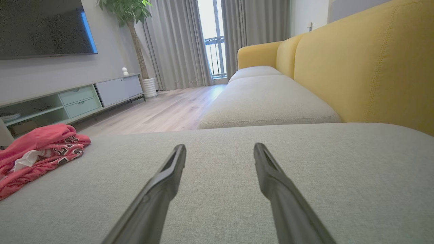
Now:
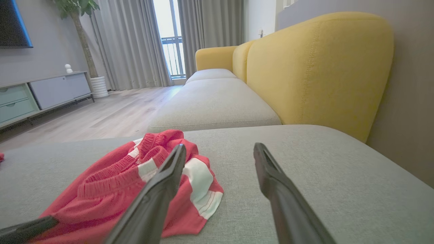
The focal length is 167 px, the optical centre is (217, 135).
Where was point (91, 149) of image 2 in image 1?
[157, 140]
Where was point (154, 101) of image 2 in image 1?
[197, 100]
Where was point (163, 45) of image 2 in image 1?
[206, 46]
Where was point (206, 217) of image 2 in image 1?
hidden
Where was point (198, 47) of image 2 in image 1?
[240, 46]
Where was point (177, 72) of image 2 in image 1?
[218, 72]
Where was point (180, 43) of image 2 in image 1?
[222, 43]
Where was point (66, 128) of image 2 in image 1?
[124, 123]
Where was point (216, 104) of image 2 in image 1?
[266, 100]
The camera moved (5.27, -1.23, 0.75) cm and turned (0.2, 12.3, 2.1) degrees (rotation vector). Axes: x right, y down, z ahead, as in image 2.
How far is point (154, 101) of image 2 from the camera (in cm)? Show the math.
Match in image 1: (197, 100)
Lens distortion: small
With the camera's turn undone = (197, 100) rotated by (-0.2, -12.3, -2.1) degrees = (158, 100)
Parallax in x = 158 − 154 = 4 px, too small to triangulate
Depth by eye ≈ 244.9 cm
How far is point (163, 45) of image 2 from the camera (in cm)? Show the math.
Match in image 1: (206, 46)
Lens distortion: small
With the camera's turn undone = (206, 46) rotated by (-0.2, -12.3, -2.1) degrees = (166, 44)
Parallax in x = 166 − 163 = 3 px, too small to triangulate
Depth by eye ≈ 348.2 cm
